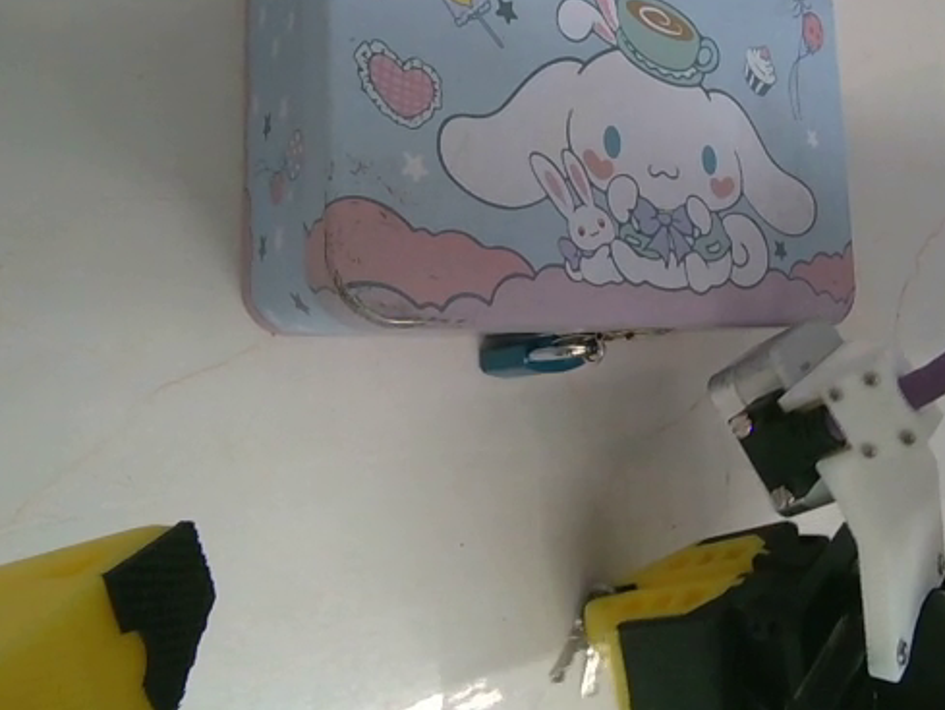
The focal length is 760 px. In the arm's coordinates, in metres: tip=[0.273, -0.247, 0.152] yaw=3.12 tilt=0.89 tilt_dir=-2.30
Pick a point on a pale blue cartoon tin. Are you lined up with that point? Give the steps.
Pale blue cartoon tin: pixel (545, 72)
Where the gripper would land if it went straight down: (254, 491)
Offset right in the picture ≈ 0.038 m
Offset up in the picture ≈ 0.098 m
Picture right, in the arm's axes = (cos(yaw), sin(yaw)) = (cos(3.12), sin(3.12)) = (-1.000, 0.022)
Picture up, in the arm's axes = (-sin(yaw), cos(yaw)) = (-0.022, -1.000)
Move = offset right · picture right + offset up · picture up = 0.038 · (-1.000, 0.022) + 0.098 · (-0.022, -1.000) = (-0.040, -0.097) m
Goal = tip + move = (0.273, -0.247) + (-0.040, -0.097) = (0.233, -0.344) m
Length of the move = √((-0.040)² + (-0.097)²) = 0.105 m
Lined up (within 0.02 m)? 0.105 ≥ 0.02, so no
